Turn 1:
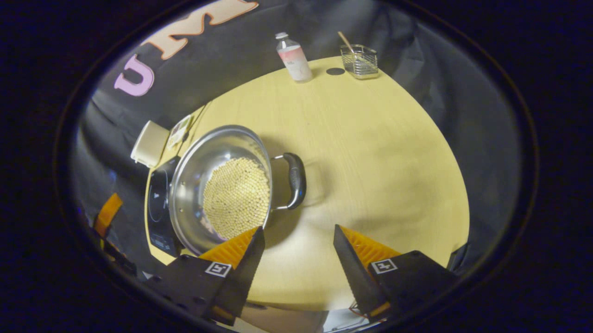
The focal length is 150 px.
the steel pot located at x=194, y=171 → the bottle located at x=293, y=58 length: 38.8 cm
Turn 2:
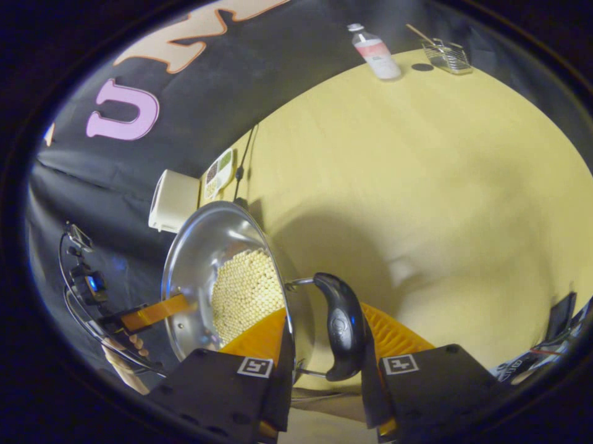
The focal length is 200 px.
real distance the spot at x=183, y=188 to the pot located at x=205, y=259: 47.7 cm
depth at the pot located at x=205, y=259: 26.5 cm
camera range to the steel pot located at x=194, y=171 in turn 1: 29.2 cm
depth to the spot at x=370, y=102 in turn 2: 31.2 cm
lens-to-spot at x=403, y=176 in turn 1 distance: 19.1 cm
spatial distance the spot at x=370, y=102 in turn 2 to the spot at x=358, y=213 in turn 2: 27.0 cm
